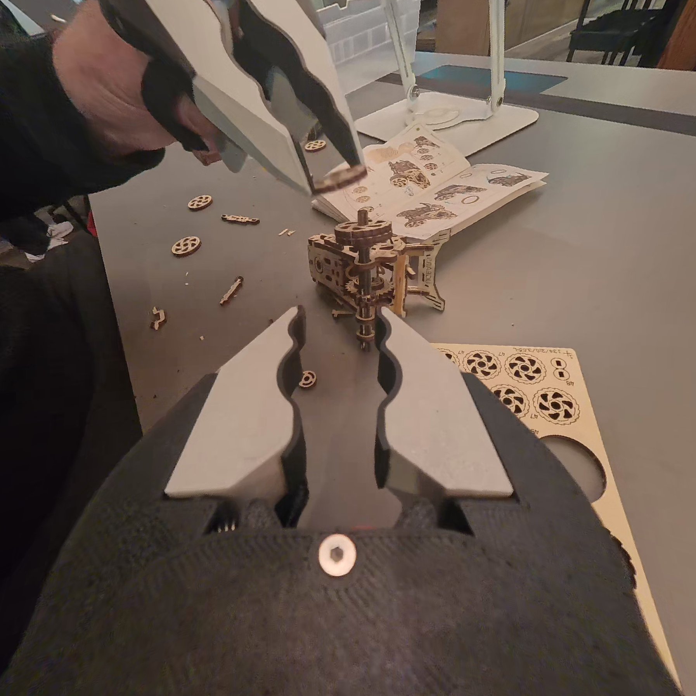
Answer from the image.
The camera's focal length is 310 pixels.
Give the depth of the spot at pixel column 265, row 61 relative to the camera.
16.6 cm.

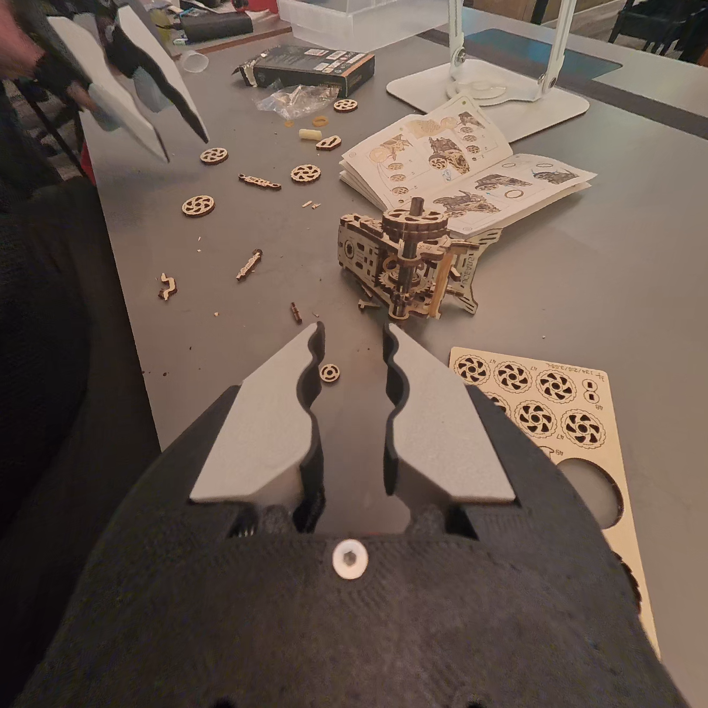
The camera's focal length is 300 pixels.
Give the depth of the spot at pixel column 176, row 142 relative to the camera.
38.1 cm.

